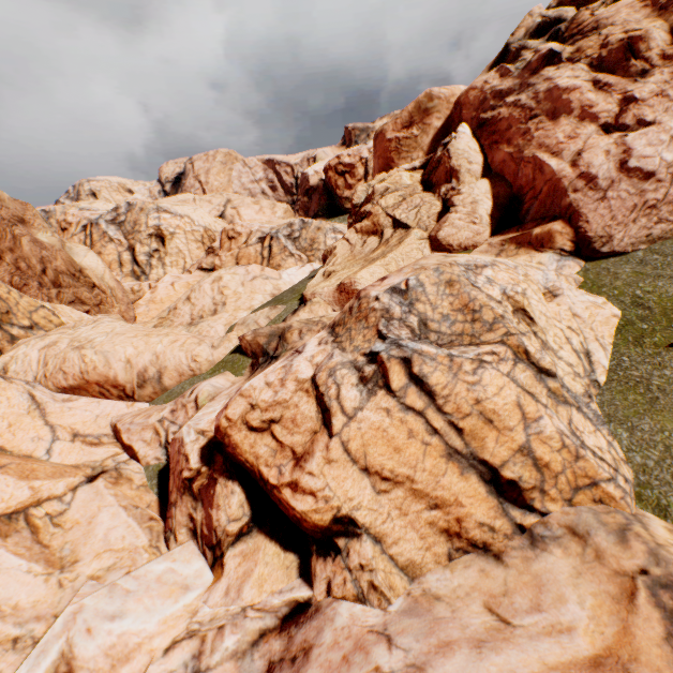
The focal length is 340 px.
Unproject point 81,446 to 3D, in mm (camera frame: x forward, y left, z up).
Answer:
(8705, 6460, -2780)

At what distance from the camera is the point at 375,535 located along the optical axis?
4643mm

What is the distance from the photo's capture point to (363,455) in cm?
479

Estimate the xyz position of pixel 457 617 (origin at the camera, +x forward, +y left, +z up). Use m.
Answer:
(3.83, -1.34, -3.14)

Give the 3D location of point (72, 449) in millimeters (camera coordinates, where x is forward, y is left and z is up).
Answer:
(8580, 6608, -2821)

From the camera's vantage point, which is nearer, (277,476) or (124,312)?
(277,476)

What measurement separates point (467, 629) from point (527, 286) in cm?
513

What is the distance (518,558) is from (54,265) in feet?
80.7

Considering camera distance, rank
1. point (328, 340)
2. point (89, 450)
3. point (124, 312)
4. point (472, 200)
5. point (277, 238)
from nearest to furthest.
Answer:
1. point (328, 340)
2. point (89, 450)
3. point (472, 200)
4. point (124, 312)
5. point (277, 238)

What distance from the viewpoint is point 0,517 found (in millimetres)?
6264

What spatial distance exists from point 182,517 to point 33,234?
21802 mm

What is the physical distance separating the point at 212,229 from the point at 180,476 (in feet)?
147

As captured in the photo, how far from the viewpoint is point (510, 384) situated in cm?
491

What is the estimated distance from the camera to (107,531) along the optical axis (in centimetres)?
628

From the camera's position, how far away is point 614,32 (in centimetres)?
873

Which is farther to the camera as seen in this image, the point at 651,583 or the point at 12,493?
the point at 12,493

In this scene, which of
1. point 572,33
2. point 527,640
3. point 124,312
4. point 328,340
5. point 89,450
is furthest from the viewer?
point 124,312

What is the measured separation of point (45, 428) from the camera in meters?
8.63

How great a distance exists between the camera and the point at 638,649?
3.13 m

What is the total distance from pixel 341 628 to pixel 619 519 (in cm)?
372

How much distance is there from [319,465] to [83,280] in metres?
23.5

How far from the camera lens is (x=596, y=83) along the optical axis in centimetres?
846
